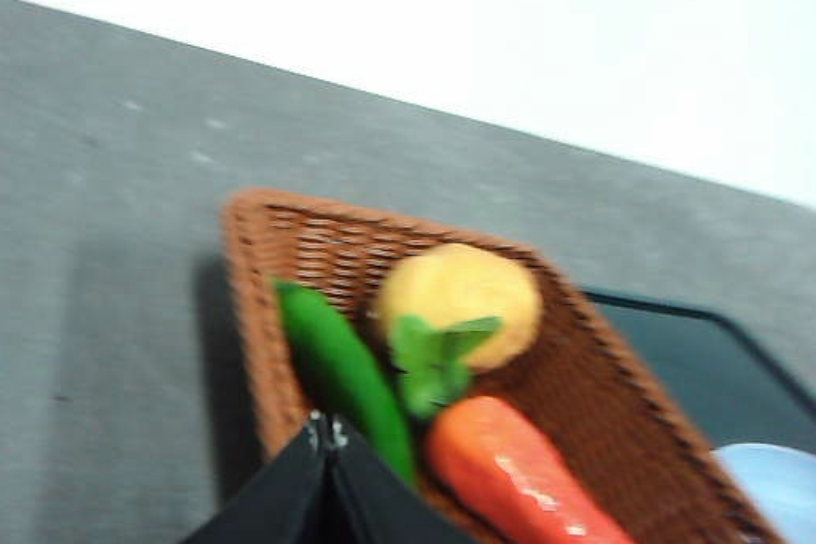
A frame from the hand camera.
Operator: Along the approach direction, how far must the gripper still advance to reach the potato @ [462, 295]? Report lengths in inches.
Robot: about 8.1 in
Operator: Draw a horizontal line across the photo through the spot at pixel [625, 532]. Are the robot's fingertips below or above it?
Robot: above
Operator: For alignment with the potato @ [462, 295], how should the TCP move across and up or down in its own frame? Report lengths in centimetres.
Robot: right by 6.1 cm; down by 4.5 cm
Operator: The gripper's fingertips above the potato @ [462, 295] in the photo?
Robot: no
